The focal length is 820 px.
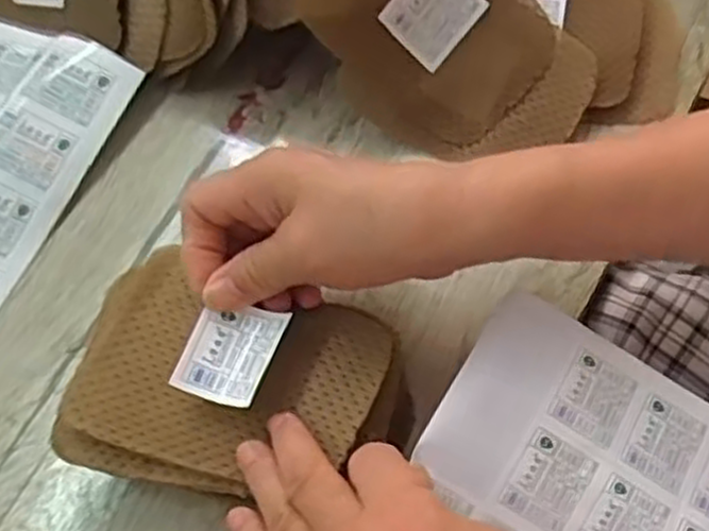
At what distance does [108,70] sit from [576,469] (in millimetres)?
329

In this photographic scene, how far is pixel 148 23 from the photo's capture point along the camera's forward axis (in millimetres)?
474

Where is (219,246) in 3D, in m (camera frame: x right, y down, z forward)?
(-0.056, -0.006, 0.371)

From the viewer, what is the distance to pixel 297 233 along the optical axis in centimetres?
33.2

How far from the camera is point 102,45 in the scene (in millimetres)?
490

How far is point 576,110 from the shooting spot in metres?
0.440

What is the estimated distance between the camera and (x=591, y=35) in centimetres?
45.5

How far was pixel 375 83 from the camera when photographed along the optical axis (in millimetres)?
442

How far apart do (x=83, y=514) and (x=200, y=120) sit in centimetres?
22.2

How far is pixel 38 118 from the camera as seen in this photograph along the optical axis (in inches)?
18.81

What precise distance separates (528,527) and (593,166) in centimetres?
15.7

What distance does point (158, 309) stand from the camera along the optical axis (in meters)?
0.387

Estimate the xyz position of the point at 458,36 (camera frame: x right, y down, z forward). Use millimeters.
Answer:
(58, -120, 449)

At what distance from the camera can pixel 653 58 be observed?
0.456 meters

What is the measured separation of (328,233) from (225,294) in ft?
0.203

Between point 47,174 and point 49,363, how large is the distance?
0.339 feet

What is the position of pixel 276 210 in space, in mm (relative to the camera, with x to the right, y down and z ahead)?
(-29, -21, 346)
